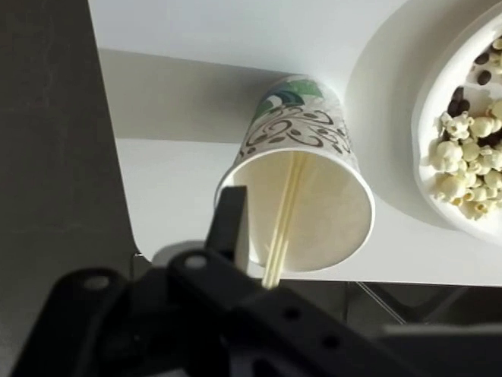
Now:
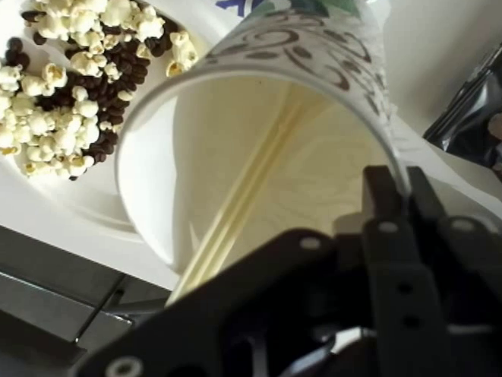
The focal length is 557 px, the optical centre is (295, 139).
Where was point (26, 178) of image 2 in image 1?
[473, 223]
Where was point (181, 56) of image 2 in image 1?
out of view
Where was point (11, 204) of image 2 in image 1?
[428, 256]
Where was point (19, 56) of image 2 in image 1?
[461, 104]
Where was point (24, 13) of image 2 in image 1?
[477, 57]
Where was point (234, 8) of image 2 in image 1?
out of view
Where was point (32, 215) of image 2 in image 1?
[450, 261]
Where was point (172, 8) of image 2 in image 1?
out of view
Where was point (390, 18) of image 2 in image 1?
out of view
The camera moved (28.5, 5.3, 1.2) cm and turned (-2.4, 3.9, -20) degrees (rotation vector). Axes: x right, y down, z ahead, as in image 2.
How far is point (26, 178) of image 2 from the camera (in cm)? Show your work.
Match in image 1: (473, 223)
Lens distortion: small
Without the rotation = (473, 223) rotated by (2.4, -3.9, 20) degrees = (397, 246)
Shift in x = 397 - 26 = 371 px
Pixels from centre = 397 - 295 = 102 px
Depth = (focal length * move right - pixels from centre * move ahead) / shift = (557 * 28.5 - 102 * 1.2) / 371 = (15874.5 - 122.4) / 371 = 15752.1 / 371 = 42.5 cm
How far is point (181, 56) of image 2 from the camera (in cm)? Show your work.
Match in image 1: out of view, so can't triangulate
Depth by eye ≈ 35.3 cm
